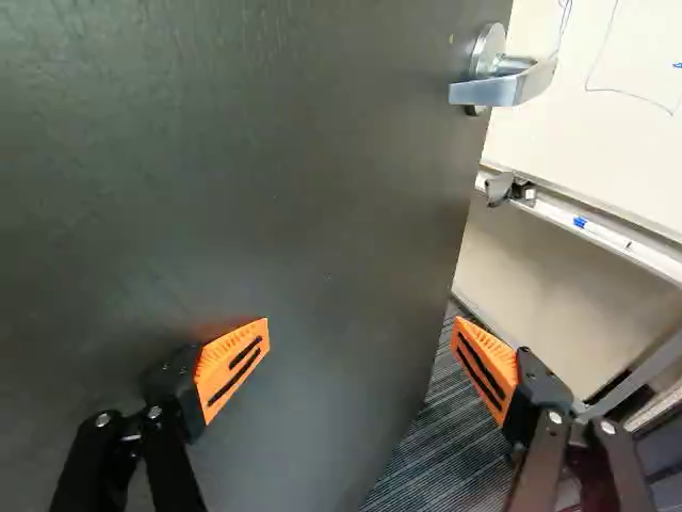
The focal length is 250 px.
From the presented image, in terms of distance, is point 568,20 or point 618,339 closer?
point 568,20

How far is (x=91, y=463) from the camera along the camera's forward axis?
8.3cm

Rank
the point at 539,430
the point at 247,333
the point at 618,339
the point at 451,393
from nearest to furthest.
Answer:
the point at 539,430, the point at 247,333, the point at 618,339, the point at 451,393

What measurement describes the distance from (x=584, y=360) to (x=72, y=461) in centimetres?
118.4

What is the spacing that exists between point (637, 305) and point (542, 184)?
0.416m

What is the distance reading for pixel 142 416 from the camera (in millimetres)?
100

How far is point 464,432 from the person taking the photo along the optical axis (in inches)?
34.12

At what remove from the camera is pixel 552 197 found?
26.40 inches

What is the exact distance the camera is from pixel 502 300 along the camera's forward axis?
108.0cm

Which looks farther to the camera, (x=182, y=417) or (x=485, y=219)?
(x=485, y=219)

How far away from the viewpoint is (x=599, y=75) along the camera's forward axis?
1.633 feet

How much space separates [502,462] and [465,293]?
0.694m

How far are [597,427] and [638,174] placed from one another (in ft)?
2.221

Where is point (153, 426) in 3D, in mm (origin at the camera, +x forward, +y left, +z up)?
(98, 77, -63)

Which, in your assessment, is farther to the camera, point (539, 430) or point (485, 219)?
point (485, 219)

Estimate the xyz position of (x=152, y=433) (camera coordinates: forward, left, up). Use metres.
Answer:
(0.095, 0.076, -0.064)

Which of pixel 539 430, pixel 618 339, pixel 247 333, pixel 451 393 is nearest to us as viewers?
pixel 539 430

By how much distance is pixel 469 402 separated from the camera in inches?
36.91

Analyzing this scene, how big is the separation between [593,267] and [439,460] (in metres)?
0.762

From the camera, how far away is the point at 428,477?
0.782 metres

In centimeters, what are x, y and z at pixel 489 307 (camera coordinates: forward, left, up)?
(115.2, -63.5, -18.5)

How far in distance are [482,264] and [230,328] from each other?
1180 millimetres

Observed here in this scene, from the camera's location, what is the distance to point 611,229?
56.0 centimetres
